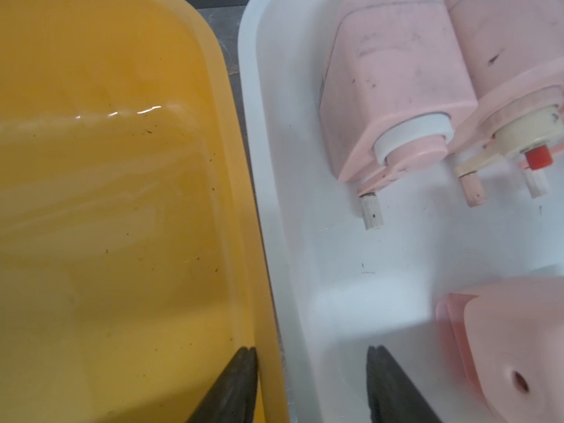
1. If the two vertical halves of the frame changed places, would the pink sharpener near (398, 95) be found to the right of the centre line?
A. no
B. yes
A
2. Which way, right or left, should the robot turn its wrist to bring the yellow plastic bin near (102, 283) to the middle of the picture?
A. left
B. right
A
